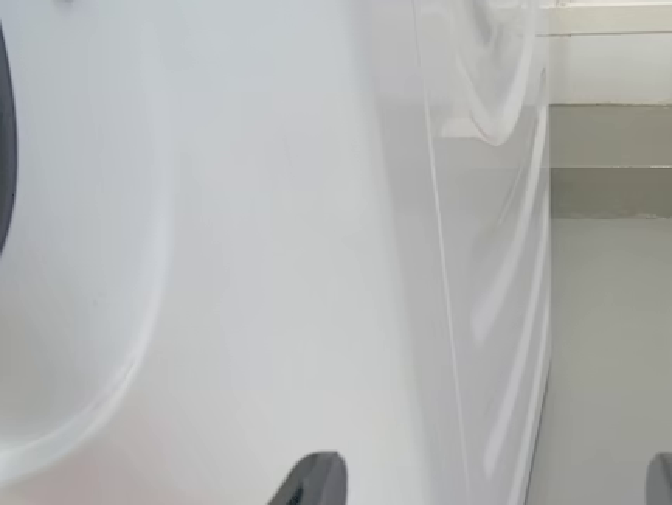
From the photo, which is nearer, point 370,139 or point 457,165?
point 370,139

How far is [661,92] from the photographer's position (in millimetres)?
1003

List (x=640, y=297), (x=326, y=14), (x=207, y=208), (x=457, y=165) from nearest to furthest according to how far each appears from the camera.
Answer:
(x=326, y=14), (x=207, y=208), (x=457, y=165), (x=640, y=297)

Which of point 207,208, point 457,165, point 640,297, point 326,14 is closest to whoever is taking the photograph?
point 326,14

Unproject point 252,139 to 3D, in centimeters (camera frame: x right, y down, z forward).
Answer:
(-2.3, -3.2, 23.1)

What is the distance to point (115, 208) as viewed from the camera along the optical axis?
0.929 ft

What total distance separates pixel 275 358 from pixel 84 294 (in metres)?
0.086

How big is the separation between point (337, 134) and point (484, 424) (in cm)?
20.3

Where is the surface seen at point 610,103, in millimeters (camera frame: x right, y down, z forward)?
(375, -207, 1037)

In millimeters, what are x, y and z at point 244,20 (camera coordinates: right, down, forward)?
(-23, -60, 214)

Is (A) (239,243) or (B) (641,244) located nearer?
(A) (239,243)

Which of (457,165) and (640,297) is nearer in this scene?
(457,165)

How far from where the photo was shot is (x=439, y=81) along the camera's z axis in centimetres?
26.9

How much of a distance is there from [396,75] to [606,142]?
0.817 metres

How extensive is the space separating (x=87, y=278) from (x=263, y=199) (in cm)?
10.1

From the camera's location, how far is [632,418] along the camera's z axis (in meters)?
0.626

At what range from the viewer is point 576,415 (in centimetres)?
64.0

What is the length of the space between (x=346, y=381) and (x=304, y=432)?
0.034 m

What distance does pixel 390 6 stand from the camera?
22.0 centimetres

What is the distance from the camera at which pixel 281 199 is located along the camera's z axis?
23.7 centimetres

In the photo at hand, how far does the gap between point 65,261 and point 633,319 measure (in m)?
0.596

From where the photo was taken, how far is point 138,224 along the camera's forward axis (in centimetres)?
27.9

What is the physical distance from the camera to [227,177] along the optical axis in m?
0.240
